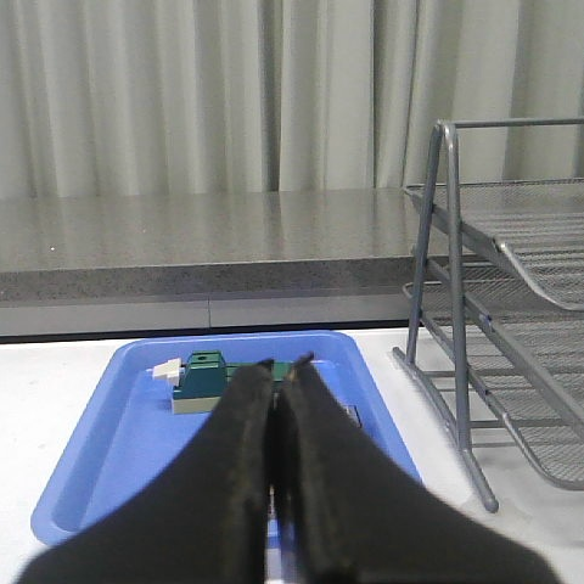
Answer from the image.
| horizontal and vertical end effector correction for the blue tray near (132, 439) | 11.6 cm to the left, 25.0 cm down |
| TCP approach distance the green block near (201, 377) | 38.5 cm |
| the blue tray near (132, 439) along-axis offset from fingertips | 34.0 cm |
